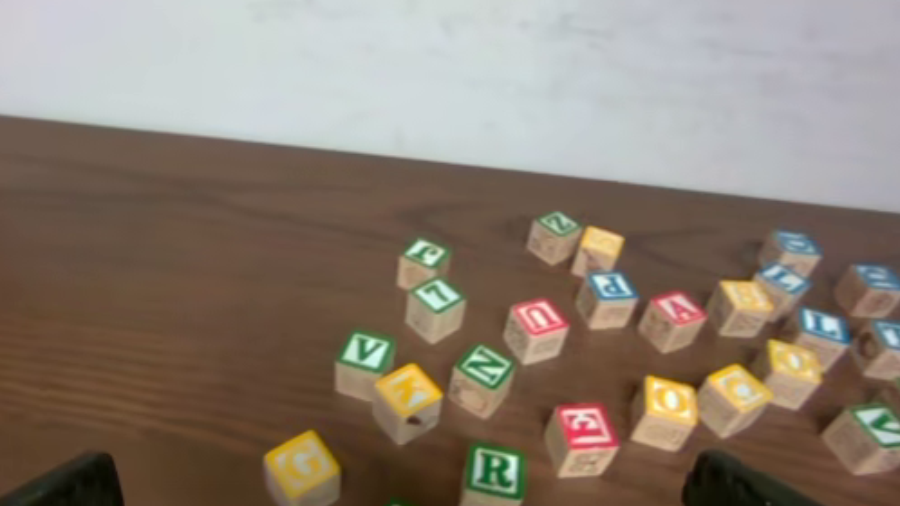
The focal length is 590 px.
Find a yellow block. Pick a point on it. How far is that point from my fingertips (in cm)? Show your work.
Where the fingertips would meet: pixel (391, 485), depth ≈ 9.5 cm
Yellow block: pixel (299, 463), depth ≈ 30.6 cm
Ahead = object depth − fingertip depth = 30.6 − 9.5 = 21.1 cm
Right of the fingertips ≈ -5.1 cm
Down from the fingertips ≈ 6.3 cm
Straight-line distance = √(ahead² + right² + down²) = √(21.1² + (-5.1)² + 6.3²) = 22.6 cm
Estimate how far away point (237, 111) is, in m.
0.591
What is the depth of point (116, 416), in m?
0.354
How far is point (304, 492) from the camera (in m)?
0.295
